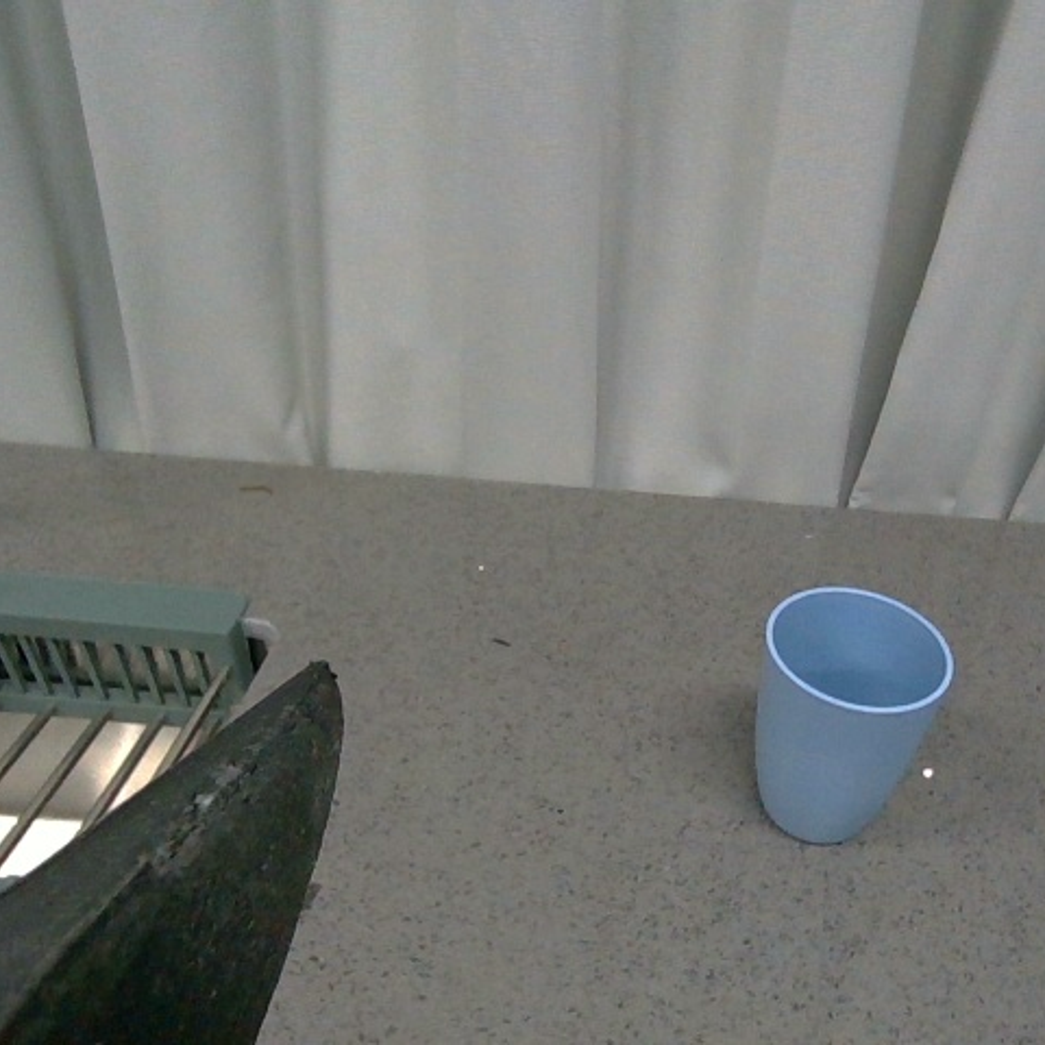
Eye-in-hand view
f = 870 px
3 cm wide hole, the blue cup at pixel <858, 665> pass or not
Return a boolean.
False

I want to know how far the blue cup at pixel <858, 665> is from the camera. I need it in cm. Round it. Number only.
42

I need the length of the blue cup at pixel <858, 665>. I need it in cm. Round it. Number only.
12

